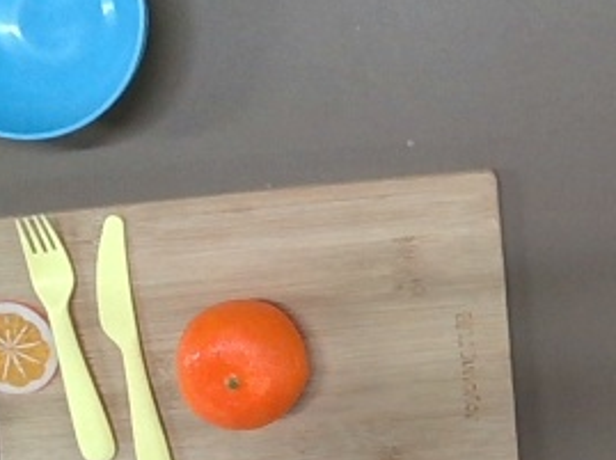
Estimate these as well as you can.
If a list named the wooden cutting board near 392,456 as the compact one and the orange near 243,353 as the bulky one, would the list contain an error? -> Yes
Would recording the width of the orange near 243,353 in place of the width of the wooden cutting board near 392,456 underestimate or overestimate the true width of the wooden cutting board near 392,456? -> Underestimate
